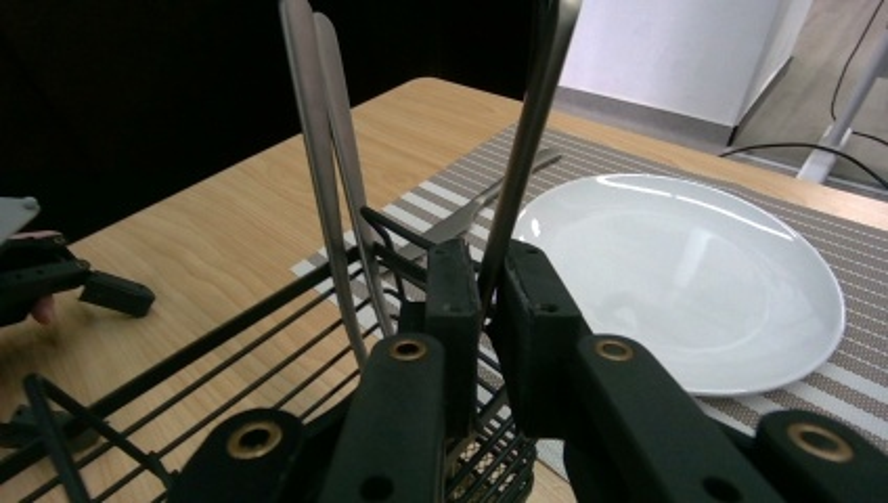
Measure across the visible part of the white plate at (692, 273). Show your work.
True span ≈ 19.9 cm
Edge pixels: (553, 188), (824, 363)
Span in the image = √((824 − 553)² + (363 − 188)²) = 323 px
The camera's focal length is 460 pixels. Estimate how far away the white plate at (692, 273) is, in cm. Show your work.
Depth = focal length × true span ÷ span in the image = 460 × 19.9 ÷ 323 = 28.3 cm
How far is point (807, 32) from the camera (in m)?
2.327
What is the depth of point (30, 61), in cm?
85.5
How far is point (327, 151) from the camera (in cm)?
15.3
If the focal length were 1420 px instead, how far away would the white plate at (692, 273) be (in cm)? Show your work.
Depth = focal length × true span ÷ span in the image = 1420 × 19.9 ÷ 323 = 87.5 cm
